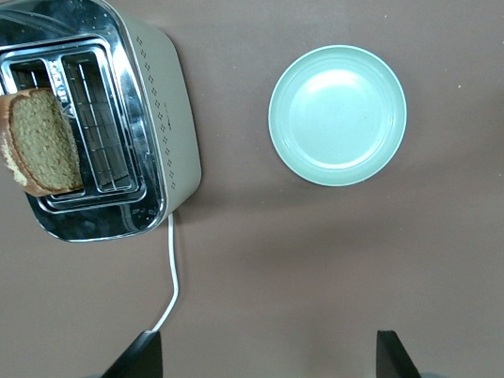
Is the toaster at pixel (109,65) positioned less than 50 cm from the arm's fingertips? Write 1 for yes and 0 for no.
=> 1
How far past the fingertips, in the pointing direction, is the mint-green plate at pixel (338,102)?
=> 387 mm
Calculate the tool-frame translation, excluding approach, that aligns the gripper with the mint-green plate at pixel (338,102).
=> right 75 mm, then up 172 mm
